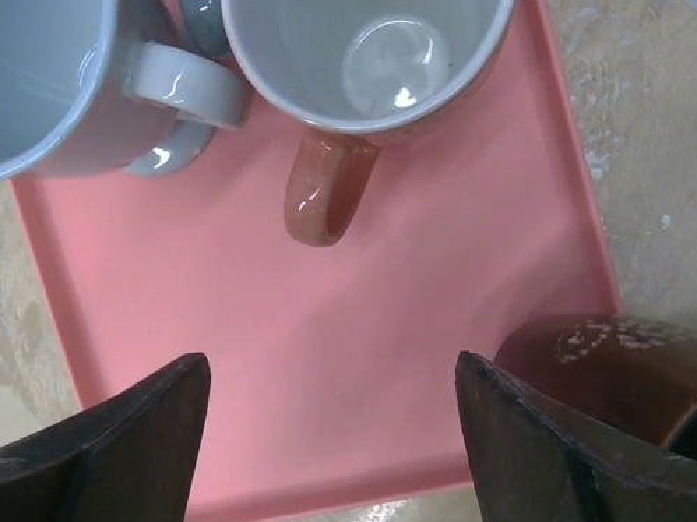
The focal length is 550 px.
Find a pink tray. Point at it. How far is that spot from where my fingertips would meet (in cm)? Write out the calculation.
Where the fingertips would meet: at (329, 366), depth ~ 14.9 cm
Pink tray: at (334, 344), depth ~ 22.3 cm
Ahead = object depth - fingertip depth = 22.3 - 14.9 = 7.4 cm
Right of the fingertips ~ 0.1 cm
Down from the fingertips ~ 0.0 cm
Straight-line distance = sqrt(ahead**2 + right**2 + down**2) = sqrt(7.4**2 + 0.1**2 + 0.0**2) = 7.4 cm
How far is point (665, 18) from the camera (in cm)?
19.0
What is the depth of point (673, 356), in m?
0.132
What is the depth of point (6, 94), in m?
0.179
